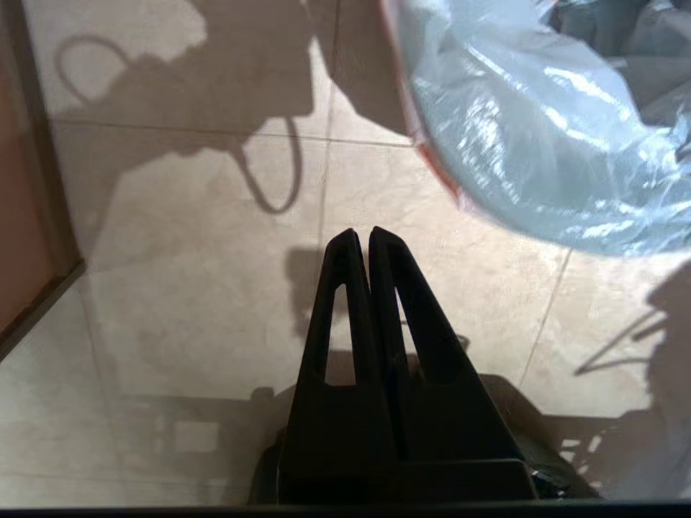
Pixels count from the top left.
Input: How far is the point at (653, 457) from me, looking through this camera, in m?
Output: ~0.77 m
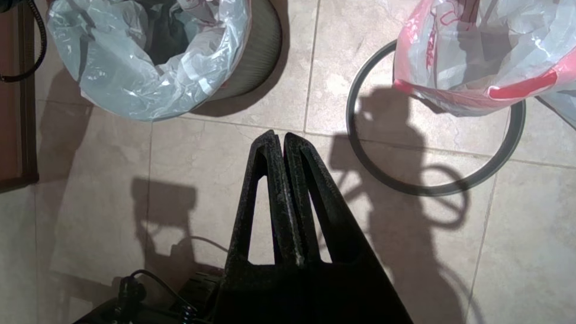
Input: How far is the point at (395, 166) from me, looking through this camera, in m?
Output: ~0.64 m
